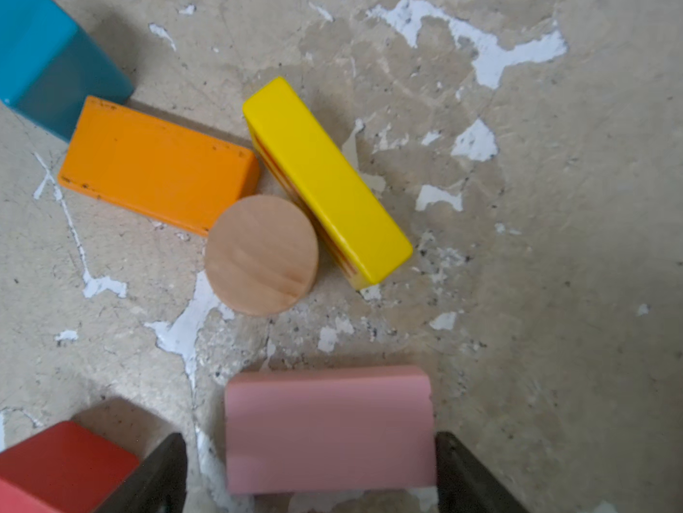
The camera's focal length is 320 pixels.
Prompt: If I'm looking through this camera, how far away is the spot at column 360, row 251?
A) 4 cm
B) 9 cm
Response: B) 9 cm

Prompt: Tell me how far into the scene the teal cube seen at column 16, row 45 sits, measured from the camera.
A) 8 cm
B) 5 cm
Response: A) 8 cm

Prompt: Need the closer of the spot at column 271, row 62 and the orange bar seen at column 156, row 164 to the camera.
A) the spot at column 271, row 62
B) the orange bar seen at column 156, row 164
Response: B) the orange bar seen at column 156, row 164

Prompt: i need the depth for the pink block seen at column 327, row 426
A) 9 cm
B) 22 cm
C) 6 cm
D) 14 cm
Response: A) 9 cm

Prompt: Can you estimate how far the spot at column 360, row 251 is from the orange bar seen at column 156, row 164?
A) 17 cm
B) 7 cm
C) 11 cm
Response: B) 7 cm

